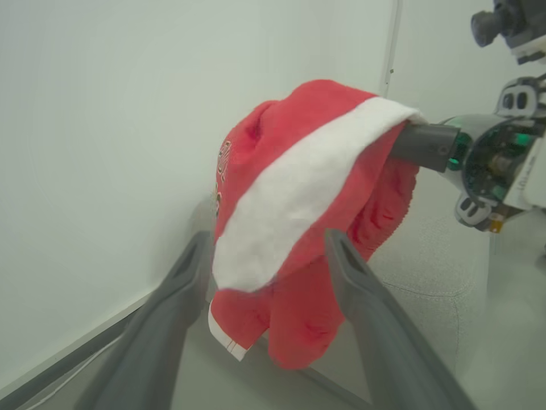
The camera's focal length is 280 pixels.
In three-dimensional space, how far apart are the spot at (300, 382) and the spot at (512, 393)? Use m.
Approximately 0.445 metres.

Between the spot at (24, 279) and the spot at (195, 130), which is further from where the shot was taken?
The spot at (195, 130).

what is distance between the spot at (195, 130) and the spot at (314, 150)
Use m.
Approximately 0.623 metres.

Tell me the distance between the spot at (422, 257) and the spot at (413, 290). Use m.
Approximately 0.058 metres.

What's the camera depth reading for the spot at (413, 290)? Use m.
Approximately 0.361 metres.

